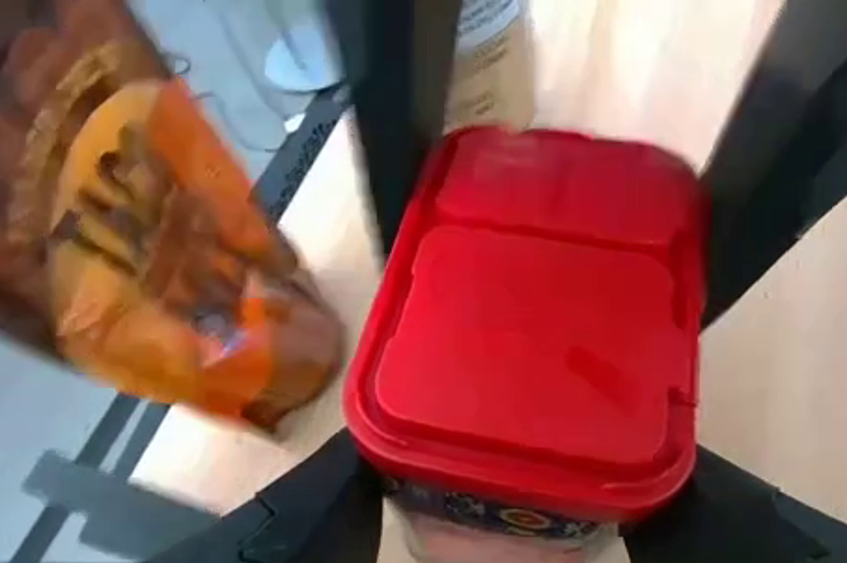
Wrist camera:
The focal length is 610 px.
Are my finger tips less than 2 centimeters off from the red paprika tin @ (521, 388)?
no

